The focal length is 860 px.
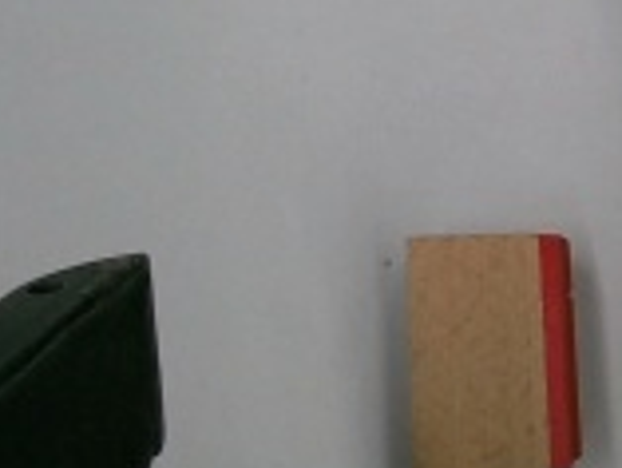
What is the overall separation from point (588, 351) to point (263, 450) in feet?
0.181

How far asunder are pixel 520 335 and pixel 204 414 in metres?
0.055

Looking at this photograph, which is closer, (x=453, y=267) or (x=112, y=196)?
(x=453, y=267)

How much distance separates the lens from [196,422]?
14.8 centimetres

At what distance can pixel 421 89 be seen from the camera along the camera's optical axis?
0.151 m

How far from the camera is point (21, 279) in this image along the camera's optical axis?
6.27 inches

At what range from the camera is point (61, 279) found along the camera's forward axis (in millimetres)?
91

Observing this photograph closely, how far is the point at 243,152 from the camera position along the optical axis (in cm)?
15.5

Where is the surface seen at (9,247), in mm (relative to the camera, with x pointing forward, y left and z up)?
(161, 50, -2)

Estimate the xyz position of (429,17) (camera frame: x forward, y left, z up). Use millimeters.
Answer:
(153, -21, 39)

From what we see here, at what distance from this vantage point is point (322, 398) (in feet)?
0.472

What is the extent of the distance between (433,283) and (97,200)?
0.208 feet

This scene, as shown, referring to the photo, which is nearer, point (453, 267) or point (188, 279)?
point (453, 267)

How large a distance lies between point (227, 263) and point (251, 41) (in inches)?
1.59

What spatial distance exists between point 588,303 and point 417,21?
2.30 inches

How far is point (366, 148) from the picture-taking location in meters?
0.151

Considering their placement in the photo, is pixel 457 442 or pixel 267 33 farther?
pixel 267 33

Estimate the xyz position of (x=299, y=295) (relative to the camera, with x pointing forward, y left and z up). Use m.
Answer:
(0.148, 0.001, -0.010)

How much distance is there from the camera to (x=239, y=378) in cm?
14.8

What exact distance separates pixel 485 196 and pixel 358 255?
24mm

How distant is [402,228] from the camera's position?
0.481ft
